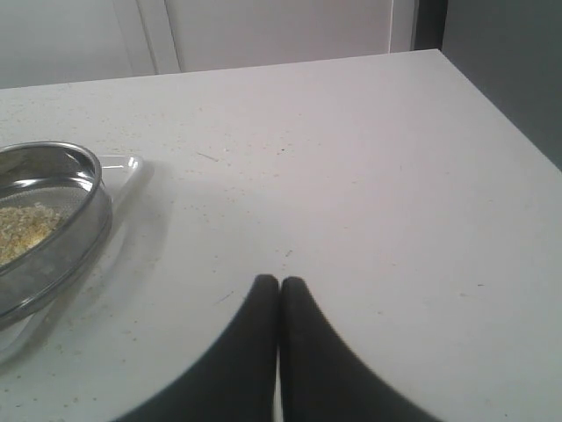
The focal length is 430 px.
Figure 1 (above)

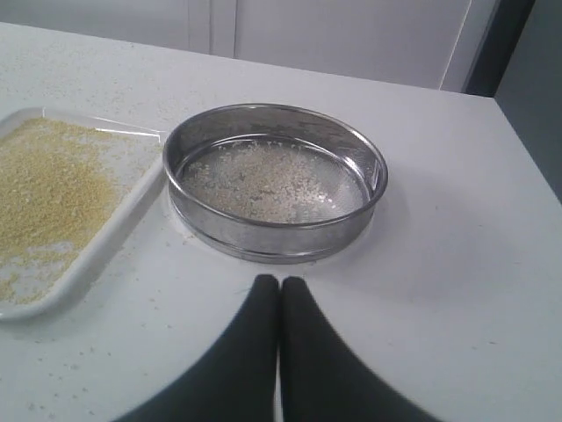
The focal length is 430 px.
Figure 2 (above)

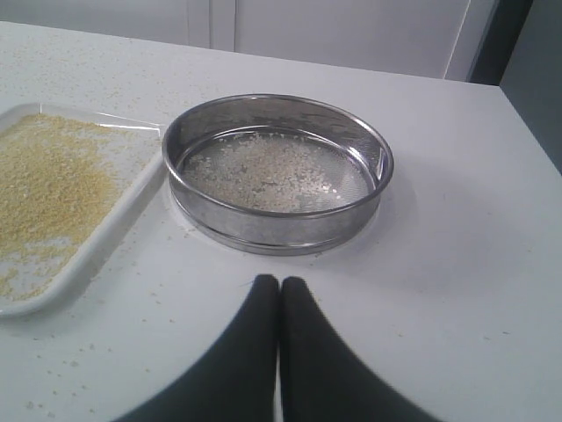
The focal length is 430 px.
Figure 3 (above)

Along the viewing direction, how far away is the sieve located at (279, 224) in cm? 31.6
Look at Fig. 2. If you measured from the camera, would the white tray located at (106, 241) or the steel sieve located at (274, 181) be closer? white tray
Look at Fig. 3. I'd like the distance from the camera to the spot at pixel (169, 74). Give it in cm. 62.1
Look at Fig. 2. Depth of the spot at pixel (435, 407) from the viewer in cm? 26.6
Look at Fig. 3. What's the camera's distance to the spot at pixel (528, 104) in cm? 62.2
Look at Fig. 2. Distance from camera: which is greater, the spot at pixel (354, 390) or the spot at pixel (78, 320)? spot at pixel (78, 320)
